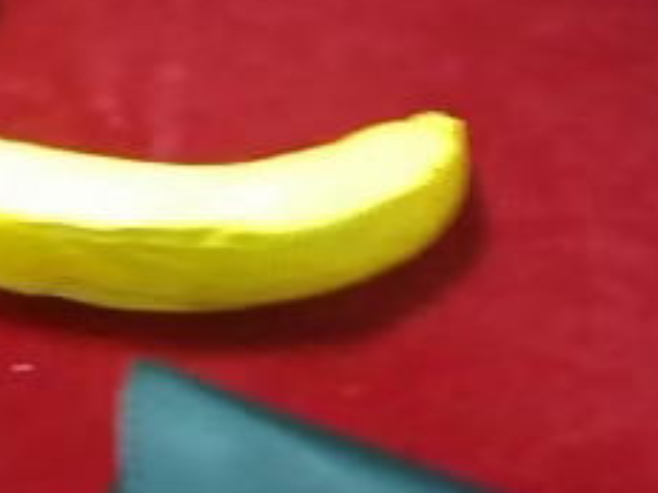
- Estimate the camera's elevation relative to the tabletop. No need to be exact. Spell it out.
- Three hundred sixty-eight millimetres
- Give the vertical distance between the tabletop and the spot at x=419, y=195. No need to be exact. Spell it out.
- Twenty-two millimetres
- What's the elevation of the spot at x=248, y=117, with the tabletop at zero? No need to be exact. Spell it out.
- Zero millimetres
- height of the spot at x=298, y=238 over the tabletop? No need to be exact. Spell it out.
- Twenty-eight millimetres
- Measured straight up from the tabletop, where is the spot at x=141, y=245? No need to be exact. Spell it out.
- Twenty-nine millimetres
